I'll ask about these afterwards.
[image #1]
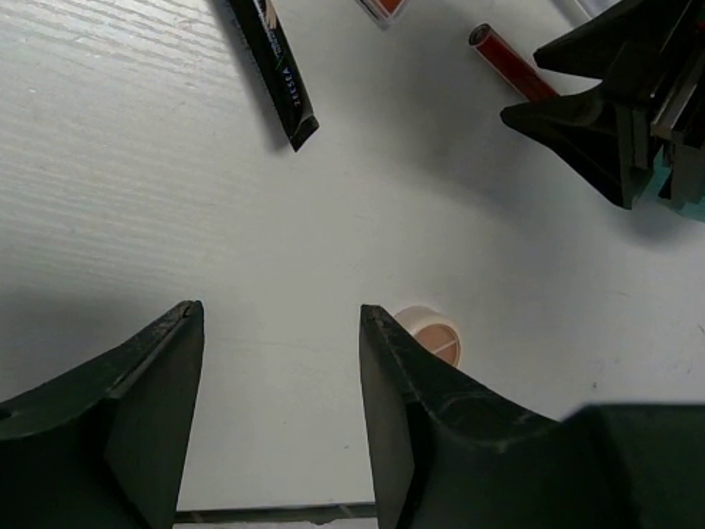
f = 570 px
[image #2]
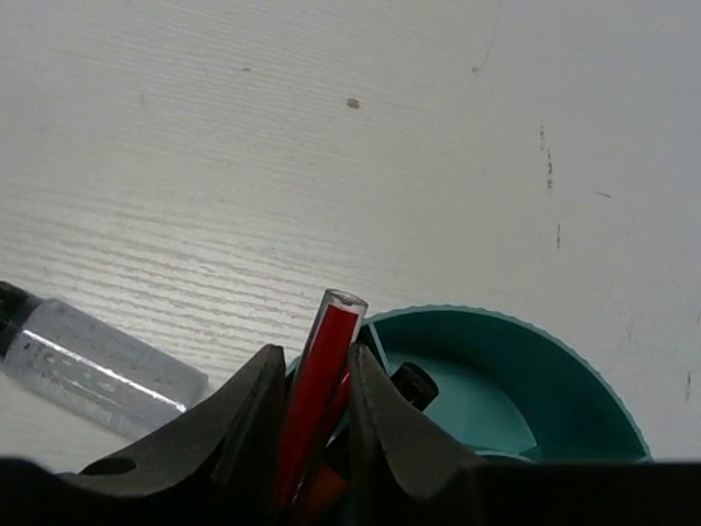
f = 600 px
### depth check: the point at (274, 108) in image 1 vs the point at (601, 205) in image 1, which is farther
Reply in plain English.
It would be the point at (601, 205) in image 1.

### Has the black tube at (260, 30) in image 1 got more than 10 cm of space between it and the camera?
Yes

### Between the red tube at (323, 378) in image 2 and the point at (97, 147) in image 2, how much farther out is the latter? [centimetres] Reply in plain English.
Around 10.6 cm deeper.

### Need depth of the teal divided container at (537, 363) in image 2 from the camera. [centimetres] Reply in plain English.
Estimated at 21.4 cm.

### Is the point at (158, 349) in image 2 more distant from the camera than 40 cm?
No

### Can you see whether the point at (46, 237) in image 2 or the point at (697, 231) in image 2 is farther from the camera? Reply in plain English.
Probably the point at (697, 231) in image 2.

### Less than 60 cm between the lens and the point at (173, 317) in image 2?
Yes

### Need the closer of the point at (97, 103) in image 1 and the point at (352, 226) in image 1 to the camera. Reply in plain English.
The point at (97, 103) in image 1 is closer.

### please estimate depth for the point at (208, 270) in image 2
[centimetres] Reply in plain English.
It's about 27.0 cm away.

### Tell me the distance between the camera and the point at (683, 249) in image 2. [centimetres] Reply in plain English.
That's 33.2 cm.

